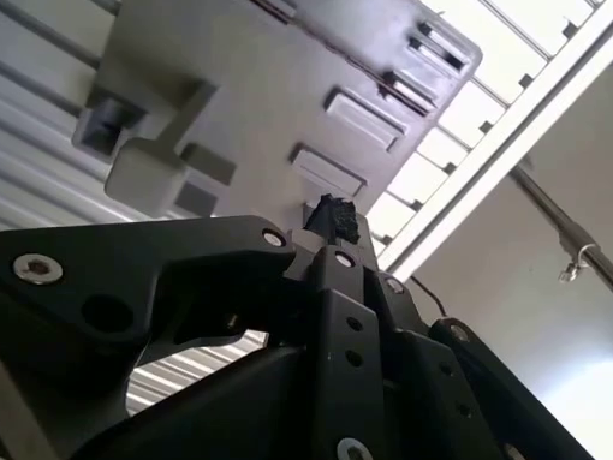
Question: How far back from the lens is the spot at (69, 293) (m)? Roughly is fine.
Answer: 0.07m

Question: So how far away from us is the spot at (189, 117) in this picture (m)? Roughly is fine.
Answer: 0.27m

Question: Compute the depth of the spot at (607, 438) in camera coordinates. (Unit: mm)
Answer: 1786mm

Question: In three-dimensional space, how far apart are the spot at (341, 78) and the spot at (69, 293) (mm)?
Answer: 284mm

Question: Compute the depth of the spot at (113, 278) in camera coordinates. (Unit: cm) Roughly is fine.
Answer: 8cm

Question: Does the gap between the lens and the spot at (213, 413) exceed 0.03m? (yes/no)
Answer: yes

